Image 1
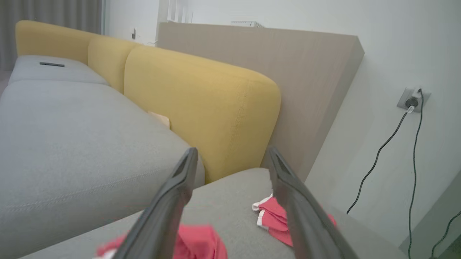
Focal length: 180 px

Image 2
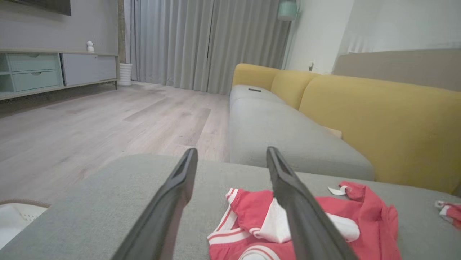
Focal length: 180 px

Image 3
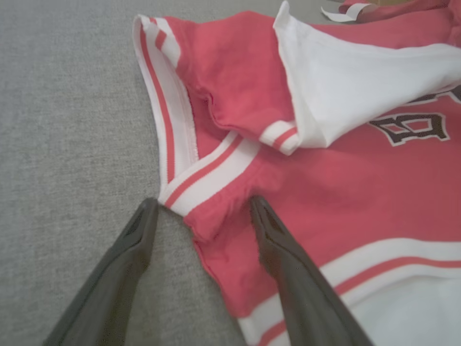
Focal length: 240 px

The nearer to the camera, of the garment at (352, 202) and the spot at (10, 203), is the spot at (10, 203).
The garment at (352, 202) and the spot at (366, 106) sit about 5 cm from each other.
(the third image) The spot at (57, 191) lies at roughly 9 cm from the camera.
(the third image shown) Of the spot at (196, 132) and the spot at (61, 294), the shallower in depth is the spot at (61, 294).
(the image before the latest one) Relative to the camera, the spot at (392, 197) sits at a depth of 42 cm.
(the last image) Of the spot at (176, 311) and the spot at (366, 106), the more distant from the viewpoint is the spot at (366, 106).
